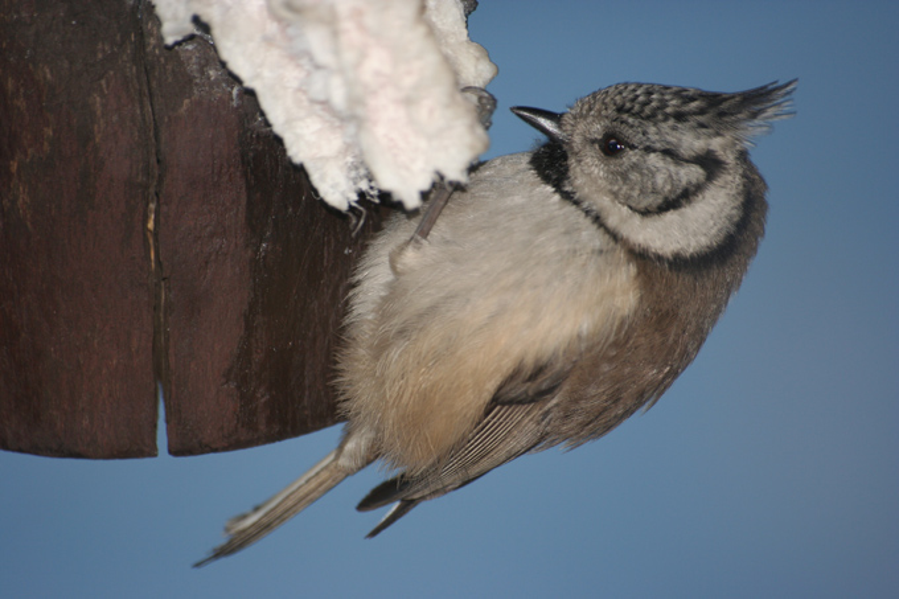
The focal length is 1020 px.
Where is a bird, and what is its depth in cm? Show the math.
Position in the image: (540, 296)
Endpoints: (201, 561), (793, 79)
Size in pixels = sqrt((793 - 201)^2 + (561 - 79)^2) = 763 px
Real size ≈ 12.0 cm
Distance = focal length * real size / size in pixels = 1020 * 12.0 / 763 = 16.0 cm
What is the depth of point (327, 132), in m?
0.144
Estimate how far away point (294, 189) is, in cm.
15.2
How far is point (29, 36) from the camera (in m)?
0.139
